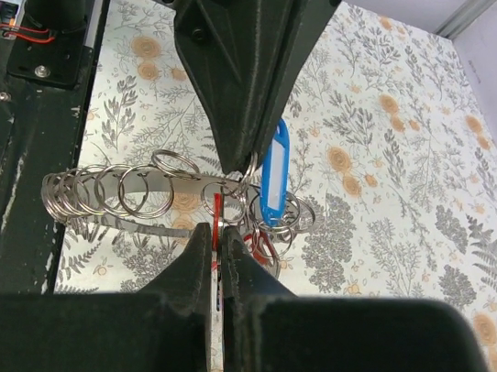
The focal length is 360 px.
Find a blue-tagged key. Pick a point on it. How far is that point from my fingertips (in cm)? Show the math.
Where the fingertips would meet: at (217, 234), depth ≈ 14.9 cm
Blue-tagged key: at (274, 178), depth ≈ 15.6 cm
Ahead = object depth − fingertip depth = 15.6 − 14.9 = 0.7 cm
Right of the fingertips ≈ 2.5 cm
Down from the fingertips ≈ -2.3 cm
Total distance = √(ahead² + right² + down²) = √(0.7² + 2.5² + (-2.3)²) = 3.5 cm
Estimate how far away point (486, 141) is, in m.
0.656
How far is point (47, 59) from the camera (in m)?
0.401
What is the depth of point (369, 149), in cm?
53.4
